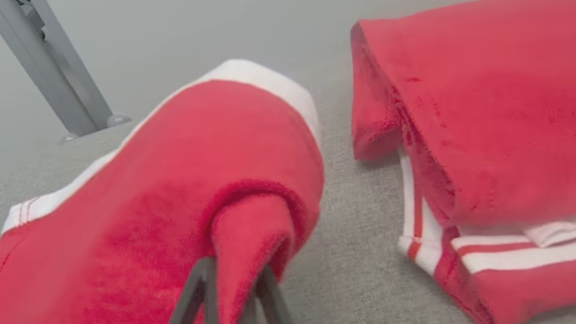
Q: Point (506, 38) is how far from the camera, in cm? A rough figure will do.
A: 23 cm
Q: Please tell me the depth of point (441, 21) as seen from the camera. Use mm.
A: 260 mm
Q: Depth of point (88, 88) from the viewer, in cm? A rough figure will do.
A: 63 cm
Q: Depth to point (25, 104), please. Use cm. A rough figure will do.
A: 62 cm
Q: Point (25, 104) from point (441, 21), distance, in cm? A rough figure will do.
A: 56 cm
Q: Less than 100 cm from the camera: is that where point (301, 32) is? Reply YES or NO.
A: YES
